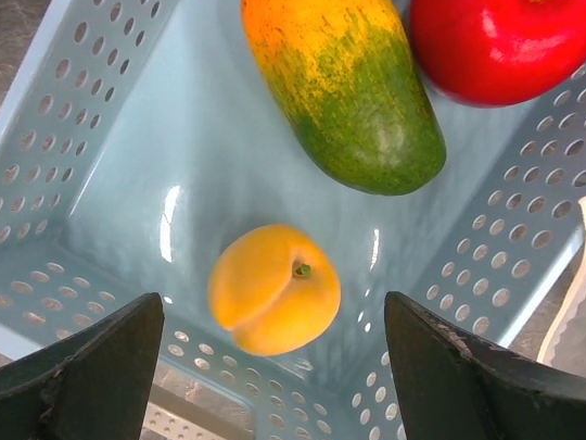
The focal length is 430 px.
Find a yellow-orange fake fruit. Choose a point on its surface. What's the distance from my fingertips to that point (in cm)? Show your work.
Where the fingertips would meet: pixel (271, 301), depth ≈ 14.9 cm
Yellow-orange fake fruit: pixel (275, 288), depth ≈ 18.7 cm
Ahead = object depth − fingertip depth = 18.7 − 14.9 = 3.8 cm
Right of the fingertips ≈ 0.1 cm
Down from the fingertips ≈ -0.1 cm
Straight-line distance = √(ahead² + right² + down²) = √(3.8² + 0.1² + (-0.1)²) = 3.8 cm
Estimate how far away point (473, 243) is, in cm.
22.0
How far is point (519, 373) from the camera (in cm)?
7.9
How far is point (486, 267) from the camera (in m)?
0.201
